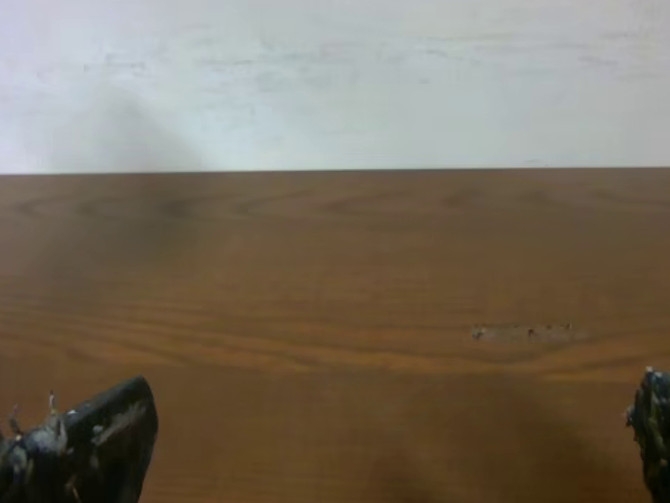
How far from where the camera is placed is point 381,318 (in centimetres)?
37.3

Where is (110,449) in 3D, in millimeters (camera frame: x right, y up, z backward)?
(-37, -33, -84)

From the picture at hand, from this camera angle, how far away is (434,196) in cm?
53.9

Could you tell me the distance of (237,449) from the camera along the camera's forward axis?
29.0 cm

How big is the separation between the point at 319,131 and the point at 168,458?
0.429 meters

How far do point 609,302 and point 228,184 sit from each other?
18.15 inches

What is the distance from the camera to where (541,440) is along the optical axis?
264mm

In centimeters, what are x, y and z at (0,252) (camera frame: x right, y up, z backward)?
(-35.0, -0.1, -53.9)

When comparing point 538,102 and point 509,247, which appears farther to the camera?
point 538,102

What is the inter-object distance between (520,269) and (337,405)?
0.670 feet

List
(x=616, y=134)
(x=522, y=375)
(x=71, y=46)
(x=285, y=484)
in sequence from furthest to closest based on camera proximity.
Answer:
(x=71, y=46)
(x=616, y=134)
(x=522, y=375)
(x=285, y=484)

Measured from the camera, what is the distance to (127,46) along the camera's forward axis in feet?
1.983

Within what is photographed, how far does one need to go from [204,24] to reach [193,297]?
33.8 centimetres

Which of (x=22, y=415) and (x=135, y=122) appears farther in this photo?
(x=135, y=122)

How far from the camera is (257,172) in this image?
651 mm

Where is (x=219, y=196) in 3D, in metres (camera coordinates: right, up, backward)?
(-0.138, 0.067, -0.599)

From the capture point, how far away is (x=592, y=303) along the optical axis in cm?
35.4

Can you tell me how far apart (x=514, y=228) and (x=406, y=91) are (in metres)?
0.218

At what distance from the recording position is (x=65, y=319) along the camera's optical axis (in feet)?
1.384

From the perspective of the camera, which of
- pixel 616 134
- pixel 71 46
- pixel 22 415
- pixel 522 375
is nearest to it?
pixel 522 375

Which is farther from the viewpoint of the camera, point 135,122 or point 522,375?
point 135,122

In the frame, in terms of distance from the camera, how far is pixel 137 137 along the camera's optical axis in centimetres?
66.7

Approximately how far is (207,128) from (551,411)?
0.533 m
